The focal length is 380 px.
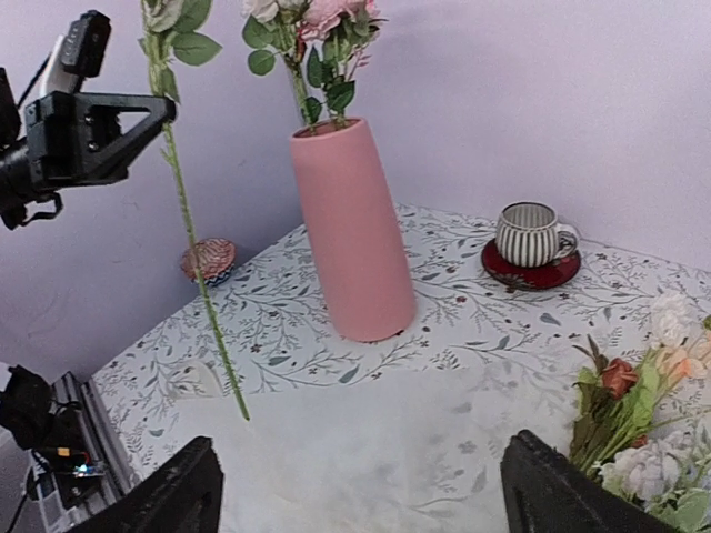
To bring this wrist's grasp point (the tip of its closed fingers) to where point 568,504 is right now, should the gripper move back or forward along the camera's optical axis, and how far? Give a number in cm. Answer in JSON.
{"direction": "back", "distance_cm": 3.4}

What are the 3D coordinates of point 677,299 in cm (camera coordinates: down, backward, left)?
(4.3, -35.3, -40.0)

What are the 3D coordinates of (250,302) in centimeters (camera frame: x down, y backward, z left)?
(6.6, -63.5, 18.4)

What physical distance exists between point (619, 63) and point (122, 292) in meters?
0.912

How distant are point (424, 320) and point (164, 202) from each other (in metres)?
0.528

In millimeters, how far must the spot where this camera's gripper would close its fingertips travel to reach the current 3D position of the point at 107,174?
271

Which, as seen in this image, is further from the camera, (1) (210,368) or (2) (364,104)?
(2) (364,104)

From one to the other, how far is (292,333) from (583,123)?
1.770ft

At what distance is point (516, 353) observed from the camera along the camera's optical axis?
420 millimetres

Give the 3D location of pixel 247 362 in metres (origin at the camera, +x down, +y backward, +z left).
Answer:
(0.139, -0.511, 0.156)

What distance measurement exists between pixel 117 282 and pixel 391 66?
0.661m

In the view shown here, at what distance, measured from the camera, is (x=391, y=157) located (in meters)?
0.768

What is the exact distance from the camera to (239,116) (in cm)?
73.1

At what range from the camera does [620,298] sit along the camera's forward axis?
441 mm

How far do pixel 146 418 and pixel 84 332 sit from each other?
0.892 feet

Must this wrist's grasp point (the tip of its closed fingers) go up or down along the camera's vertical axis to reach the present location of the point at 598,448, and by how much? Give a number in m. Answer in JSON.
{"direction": "down", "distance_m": 0.119}

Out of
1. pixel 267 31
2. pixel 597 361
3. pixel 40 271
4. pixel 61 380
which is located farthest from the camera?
pixel 61 380

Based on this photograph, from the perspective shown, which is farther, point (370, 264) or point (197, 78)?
point (197, 78)

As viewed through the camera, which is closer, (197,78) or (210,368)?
(210,368)

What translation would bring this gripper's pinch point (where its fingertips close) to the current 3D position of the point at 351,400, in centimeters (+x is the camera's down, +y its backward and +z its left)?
(10.5, -32.7, 0.8)

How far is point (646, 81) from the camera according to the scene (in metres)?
0.366

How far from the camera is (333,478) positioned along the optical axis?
1.114ft

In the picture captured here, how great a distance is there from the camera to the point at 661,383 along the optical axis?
0.932ft

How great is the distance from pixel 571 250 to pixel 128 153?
1.794 ft

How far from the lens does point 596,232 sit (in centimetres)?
54.6

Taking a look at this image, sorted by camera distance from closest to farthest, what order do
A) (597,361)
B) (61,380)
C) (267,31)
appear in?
(597,361)
(267,31)
(61,380)

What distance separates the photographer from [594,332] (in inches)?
16.12
